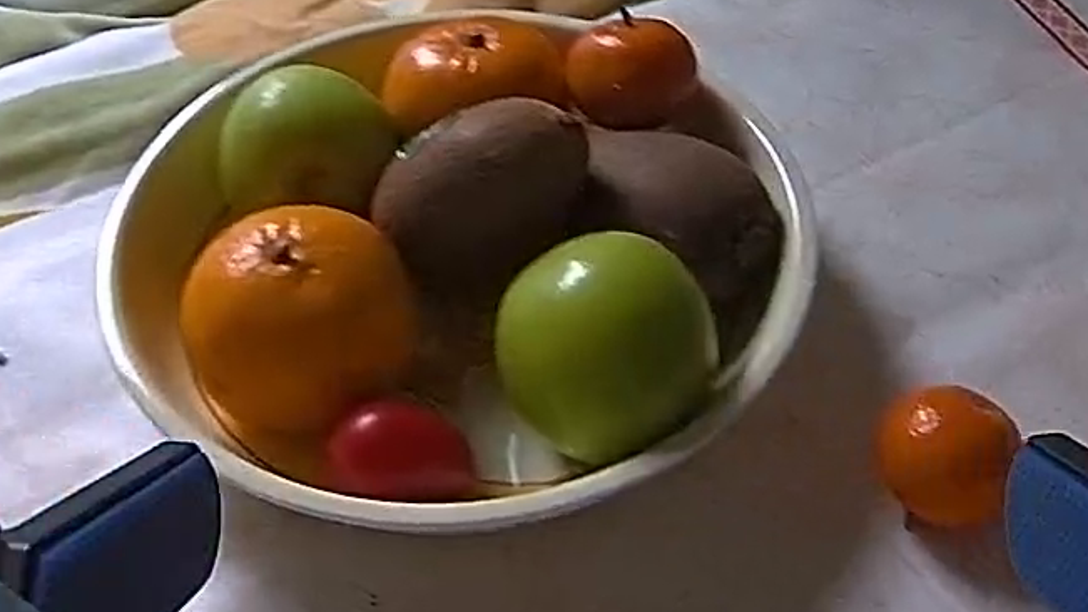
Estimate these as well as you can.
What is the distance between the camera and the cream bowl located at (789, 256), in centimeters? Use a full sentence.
The cream bowl located at (789, 256) is at a depth of 33.5 cm.
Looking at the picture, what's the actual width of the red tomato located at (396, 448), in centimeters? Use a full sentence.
The red tomato located at (396, 448) is approximately 2.4 cm in width.
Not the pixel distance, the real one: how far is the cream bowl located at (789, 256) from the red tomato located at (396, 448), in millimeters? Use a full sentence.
The Euclidean distance from the cream bowl located at (789, 256) to the red tomato located at (396, 448) measures 118 mm.
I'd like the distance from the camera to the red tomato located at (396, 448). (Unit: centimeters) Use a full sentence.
The depth of the red tomato located at (396, 448) is 28.6 cm.
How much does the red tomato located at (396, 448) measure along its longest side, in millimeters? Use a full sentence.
The true length of the red tomato located at (396, 448), not its pixel size, is 35 mm.
